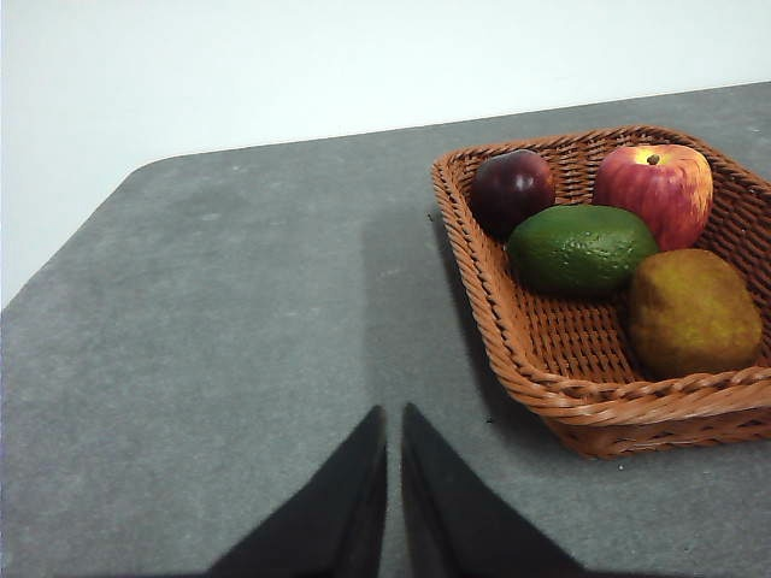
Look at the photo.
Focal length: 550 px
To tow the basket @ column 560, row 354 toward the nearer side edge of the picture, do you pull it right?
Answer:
yes
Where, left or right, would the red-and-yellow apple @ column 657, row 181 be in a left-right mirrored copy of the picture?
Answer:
left
